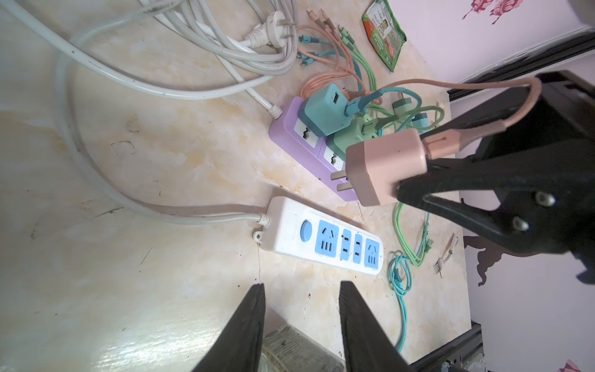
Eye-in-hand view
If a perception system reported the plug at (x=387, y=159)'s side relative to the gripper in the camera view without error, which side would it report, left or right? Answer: right
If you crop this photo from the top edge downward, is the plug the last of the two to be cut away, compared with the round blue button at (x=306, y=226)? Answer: no
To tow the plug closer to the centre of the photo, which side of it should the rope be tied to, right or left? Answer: left
